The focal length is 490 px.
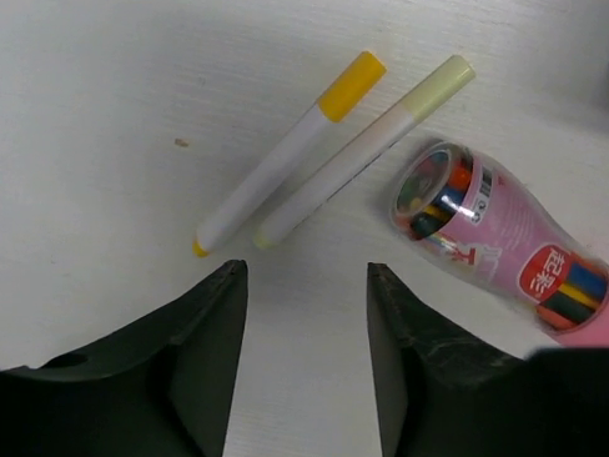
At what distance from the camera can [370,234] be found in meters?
0.237

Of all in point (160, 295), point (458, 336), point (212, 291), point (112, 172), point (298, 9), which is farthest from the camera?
point (160, 295)

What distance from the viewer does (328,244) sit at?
0.791ft

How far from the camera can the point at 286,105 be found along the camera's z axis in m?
0.212

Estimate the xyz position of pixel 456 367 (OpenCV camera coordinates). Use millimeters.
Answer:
(22, 20, 70)

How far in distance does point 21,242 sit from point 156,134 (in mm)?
95

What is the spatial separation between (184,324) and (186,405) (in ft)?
0.049

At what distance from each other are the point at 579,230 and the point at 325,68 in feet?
0.473

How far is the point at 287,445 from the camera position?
0.307 metres

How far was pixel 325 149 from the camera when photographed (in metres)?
0.218

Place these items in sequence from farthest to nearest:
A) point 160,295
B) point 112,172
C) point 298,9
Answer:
1. point 160,295
2. point 112,172
3. point 298,9

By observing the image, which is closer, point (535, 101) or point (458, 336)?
point (458, 336)

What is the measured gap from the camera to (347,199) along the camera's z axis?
0.230m

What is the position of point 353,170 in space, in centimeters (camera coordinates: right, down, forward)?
(2.2, -2.6, 21.8)

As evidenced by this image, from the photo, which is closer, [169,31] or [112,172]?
[169,31]

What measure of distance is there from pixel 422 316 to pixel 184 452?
52mm

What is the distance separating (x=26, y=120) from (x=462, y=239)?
196mm

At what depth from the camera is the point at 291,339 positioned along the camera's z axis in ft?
0.882

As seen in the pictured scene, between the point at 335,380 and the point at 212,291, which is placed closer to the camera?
the point at 212,291

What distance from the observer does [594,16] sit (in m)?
0.188

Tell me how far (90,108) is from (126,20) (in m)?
0.042

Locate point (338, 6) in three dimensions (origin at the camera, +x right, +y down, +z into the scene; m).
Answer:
(0.014, -0.088, 0.192)

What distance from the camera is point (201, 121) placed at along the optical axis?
8.54 inches
